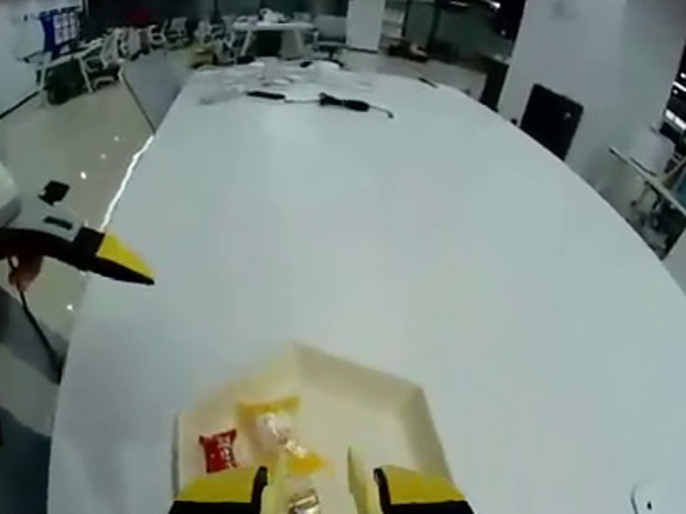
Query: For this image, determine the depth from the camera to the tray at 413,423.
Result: 26.5 centimeters
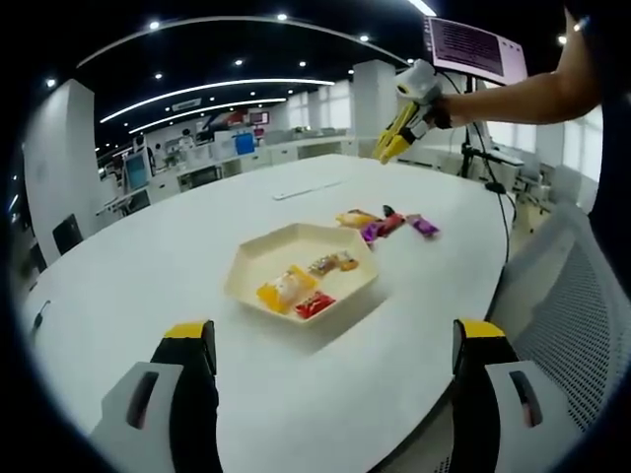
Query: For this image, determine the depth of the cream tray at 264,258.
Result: 33.8 centimeters
